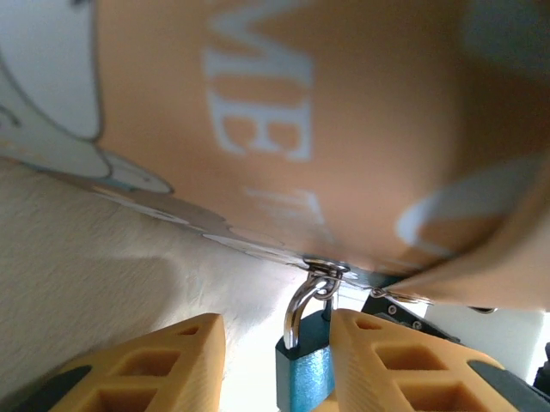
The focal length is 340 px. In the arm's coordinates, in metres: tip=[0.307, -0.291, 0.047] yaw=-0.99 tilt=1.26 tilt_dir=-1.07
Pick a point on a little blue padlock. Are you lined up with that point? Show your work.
Little blue padlock: pixel (305, 378)
Where the gripper would land if it went straight down: (177, 299)
Error right in the image ≈ -0.002 m
Error up in the image ≈ -0.018 m
Image right, in the arm's axes = (cos(yaw), sin(yaw)) = (cos(-0.99), sin(-0.99)) = (0.549, -0.836)
Image up, in the arm's axes = (-sin(yaw), cos(yaw)) = (0.836, 0.549)
Move = error right × image right + error up × image up = -0.002 × (0.549, -0.836) + (-0.018) × (0.836, 0.549) = (-0.016, -0.008) m
New position = tip + move = (0.307, -0.291) + (-0.016, -0.008) = (0.291, -0.299) m
Length of the move = √((-0.016)² + (-0.008)²) = 0.018 m
Lined up (within 0.02 m)? 0.018 < 0.02, so yes
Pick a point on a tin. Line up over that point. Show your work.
Tin: pixel (344, 129)
Where the gripper would land if it went straight down: (177, 299)
Error right in the image ≈ -0.029 m (measured in the arm's xy plane; from this camera angle, the point appears right of the landing spot)
Error up in the image ≈ 0.067 m
Image right, in the arm's axes = (cos(yaw), sin(yaw)) = (cos(-0.99), sin(-0.99)) = (0.549, -0.836)
Image up, in the arm's axes = (-sin(yaw), cos(yaw)) = (0.836, 0.549)
Move = error right × image right + error up × image up = -0.029 × (0.549, -0.836) + 0.067 × (0.836, 0.549) = (0.040, 0.061) m
New position = tip + move = (0.307, -0.291) + (0.040, 0.061) = (0.347, -0.230) m
Length of the move = √(0.040² + 0.061²) = 0.073 m
Lined up already (within 0.02 m)? 0.073 ≥ 0.02, so no
